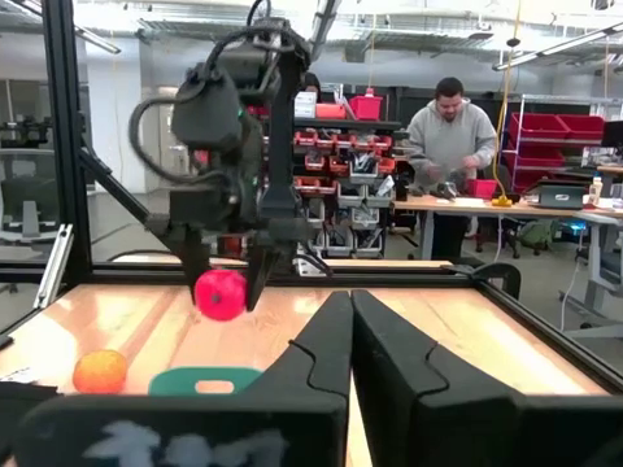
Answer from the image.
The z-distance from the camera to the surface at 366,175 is 87.1 inches.
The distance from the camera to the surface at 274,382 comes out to 2.4 inches.
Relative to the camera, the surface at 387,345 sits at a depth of 2.9 inches.
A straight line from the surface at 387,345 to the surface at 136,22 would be 216.1 inches long.
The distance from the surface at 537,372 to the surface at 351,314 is 19.6 inches.
